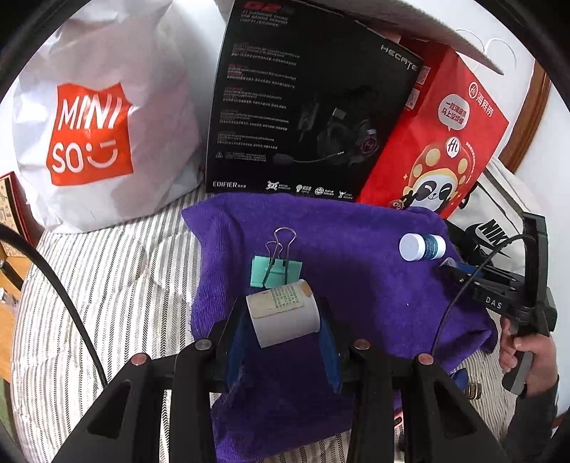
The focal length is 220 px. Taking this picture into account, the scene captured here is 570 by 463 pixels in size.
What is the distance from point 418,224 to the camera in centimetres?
27.7

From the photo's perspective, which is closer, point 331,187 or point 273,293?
point 273,293

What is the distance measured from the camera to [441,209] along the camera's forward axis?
1.044ft

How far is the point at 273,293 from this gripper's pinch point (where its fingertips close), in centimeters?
2.8

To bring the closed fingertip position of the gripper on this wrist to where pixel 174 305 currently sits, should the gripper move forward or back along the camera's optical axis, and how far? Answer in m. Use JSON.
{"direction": "forward", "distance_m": 0.030}

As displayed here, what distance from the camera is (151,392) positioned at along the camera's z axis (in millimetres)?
53

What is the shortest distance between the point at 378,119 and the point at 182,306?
0.905ft

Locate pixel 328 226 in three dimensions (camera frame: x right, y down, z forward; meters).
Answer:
(0.053, -0.023, 0.240)

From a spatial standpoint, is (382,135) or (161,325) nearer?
(161,325)

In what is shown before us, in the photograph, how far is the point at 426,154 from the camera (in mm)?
224

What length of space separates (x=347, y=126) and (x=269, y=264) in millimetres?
171

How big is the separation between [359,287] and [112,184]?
9.78 inches

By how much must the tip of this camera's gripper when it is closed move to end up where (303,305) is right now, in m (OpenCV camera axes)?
(0.011, -0.008, -0.031)

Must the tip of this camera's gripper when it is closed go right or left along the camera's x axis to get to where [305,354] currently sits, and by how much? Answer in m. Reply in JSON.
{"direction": "right", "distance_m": 0.019}

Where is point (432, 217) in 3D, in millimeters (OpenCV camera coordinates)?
(236, -47, 280)

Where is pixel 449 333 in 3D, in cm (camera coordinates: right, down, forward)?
(20.8, 10.7, 19.6)

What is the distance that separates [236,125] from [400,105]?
0.188 meters

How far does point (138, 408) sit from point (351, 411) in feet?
0.505

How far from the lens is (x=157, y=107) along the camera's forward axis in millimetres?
112

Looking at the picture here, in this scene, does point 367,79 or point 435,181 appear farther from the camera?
point 435,181

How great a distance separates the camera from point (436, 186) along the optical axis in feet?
0.860

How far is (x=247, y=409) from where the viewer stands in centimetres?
11.9

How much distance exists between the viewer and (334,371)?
69mm

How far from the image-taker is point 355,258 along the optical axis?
0.233 metres

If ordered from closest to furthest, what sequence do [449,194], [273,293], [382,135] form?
[273,293] → [382,135] → [449,194]

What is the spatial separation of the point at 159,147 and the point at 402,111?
259 millimetres

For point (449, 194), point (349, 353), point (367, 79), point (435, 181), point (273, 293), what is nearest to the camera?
point (349, 353)
